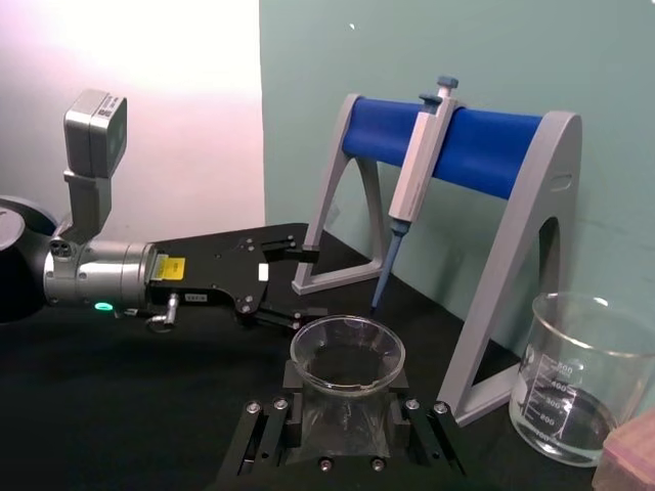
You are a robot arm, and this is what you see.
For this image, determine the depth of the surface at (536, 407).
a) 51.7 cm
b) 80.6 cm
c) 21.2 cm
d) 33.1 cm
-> d)
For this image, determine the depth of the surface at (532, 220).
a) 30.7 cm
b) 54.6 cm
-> a)
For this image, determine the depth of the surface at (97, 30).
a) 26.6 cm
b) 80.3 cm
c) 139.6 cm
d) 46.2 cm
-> b)
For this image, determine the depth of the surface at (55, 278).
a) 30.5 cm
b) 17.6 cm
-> a)
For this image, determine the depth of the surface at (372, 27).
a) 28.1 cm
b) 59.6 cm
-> b)
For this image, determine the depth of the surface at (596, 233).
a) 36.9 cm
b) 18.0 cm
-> a)
